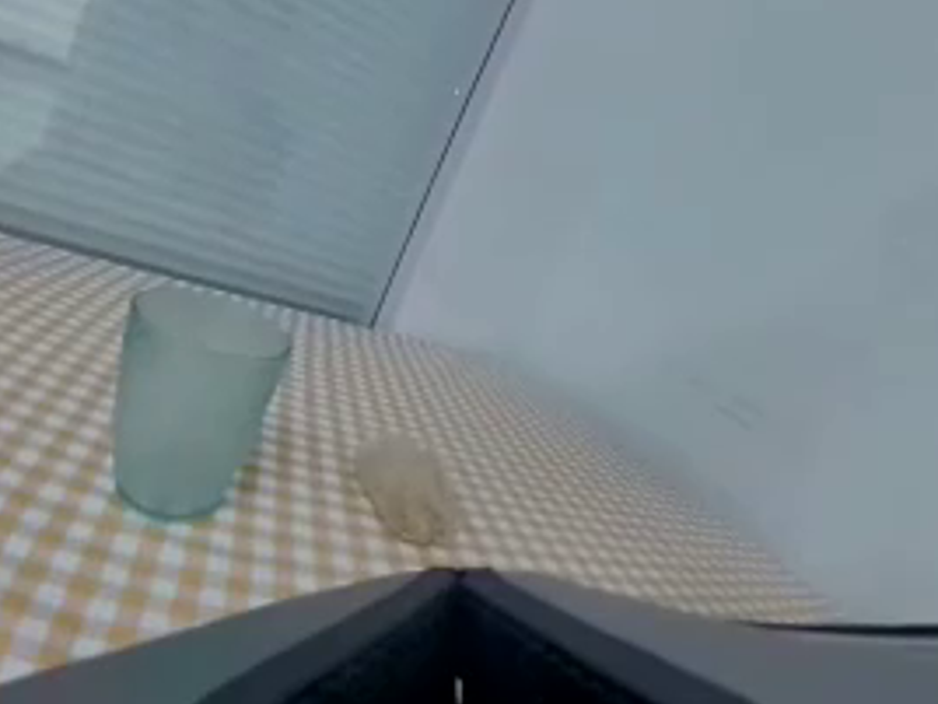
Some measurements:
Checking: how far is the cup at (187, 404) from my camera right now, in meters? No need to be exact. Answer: Depth: 0.21 m.
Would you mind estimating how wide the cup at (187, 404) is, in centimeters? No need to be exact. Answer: 7 cm
